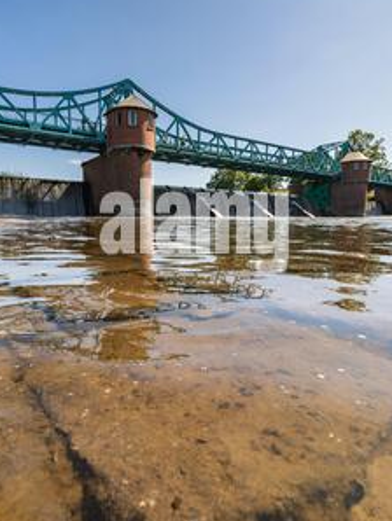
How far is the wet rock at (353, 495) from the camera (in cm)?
96.9
